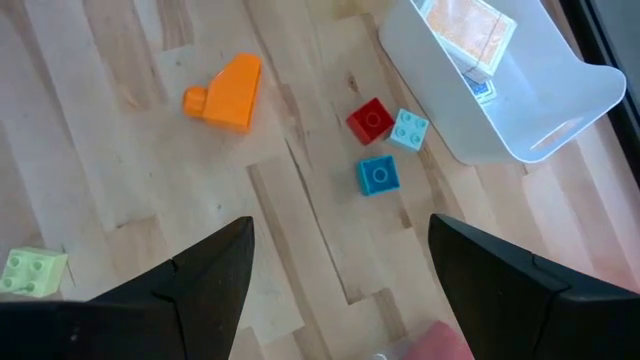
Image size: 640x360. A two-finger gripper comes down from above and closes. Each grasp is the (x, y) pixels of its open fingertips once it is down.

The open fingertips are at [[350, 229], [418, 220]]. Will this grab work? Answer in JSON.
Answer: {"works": false, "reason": "misses"}

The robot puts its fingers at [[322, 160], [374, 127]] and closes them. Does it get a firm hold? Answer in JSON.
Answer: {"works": false, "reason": "misses"}

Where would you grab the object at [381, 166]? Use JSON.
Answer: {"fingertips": [[346, 183], [400, 170]]}

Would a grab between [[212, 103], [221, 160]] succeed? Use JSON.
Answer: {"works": false, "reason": "finger_hits_object"}

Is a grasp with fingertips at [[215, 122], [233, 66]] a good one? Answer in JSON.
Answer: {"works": false, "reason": "finger_hits_object"}

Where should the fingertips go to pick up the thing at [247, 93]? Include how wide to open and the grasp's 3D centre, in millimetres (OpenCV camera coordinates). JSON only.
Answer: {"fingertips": [[176, 108], [271, 80]], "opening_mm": 90, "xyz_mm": [-86, -77, 298]}

